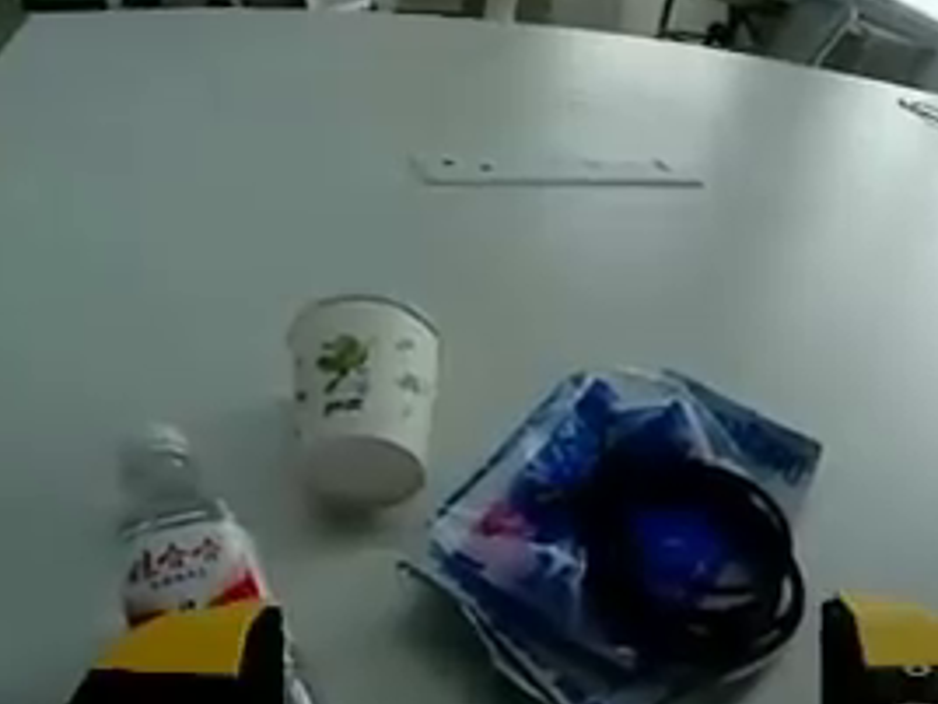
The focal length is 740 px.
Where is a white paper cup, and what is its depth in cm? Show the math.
Location: (365, 348)
Edge pixels: (295, 401), (432, 401)
Span in the image = 432 - 295 = 137 px
Real span: about 5.7 cm
Distance = focal length * real span / span in the image = 740 * 5.7 / 137 = 30.8 cm
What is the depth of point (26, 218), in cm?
41.9
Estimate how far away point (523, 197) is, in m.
0.602
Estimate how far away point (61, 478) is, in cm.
26.7
